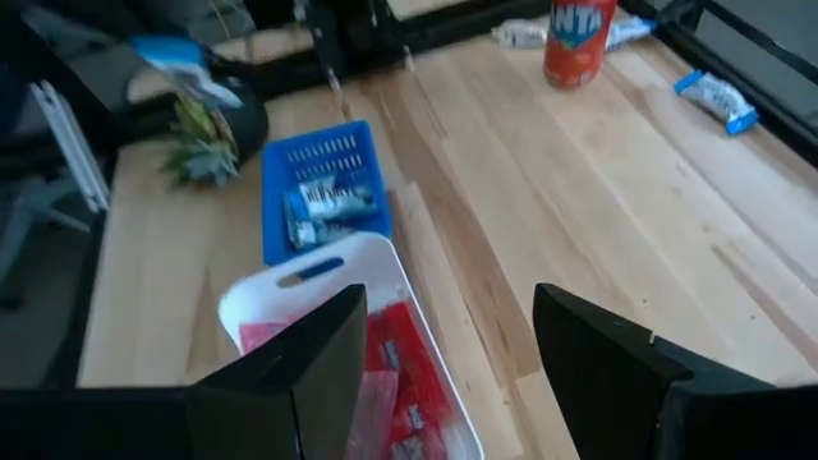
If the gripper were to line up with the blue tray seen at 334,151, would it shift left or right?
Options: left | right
left
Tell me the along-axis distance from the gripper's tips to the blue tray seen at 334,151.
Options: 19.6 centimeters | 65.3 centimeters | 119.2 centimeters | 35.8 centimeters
35.8 centimeters
